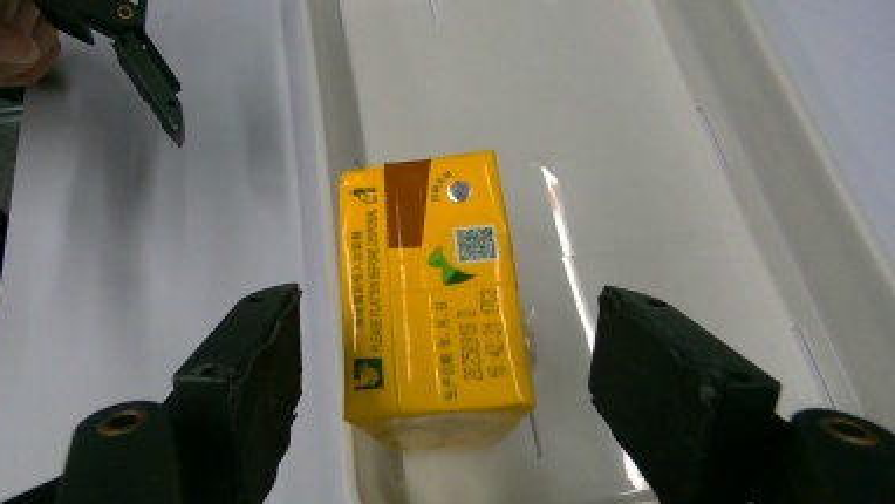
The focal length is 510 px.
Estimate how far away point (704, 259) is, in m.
0.233
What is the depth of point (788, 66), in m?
0.268
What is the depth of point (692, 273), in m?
0.231
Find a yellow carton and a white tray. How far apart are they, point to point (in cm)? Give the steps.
Yellow carton: at (436, 392), depth: about 10.8 cm
White tray: at (678, 195), depth: about 24.5 cm
Offset across the image: about 14.3 cm
Depth offset = 24.5 - 10.8 = 13.7 cm
Total distance = sqrt(offset across the image^2 + depth offset^2) = sqrt(14.3^2 + 13.7^2) = 19.8 cm
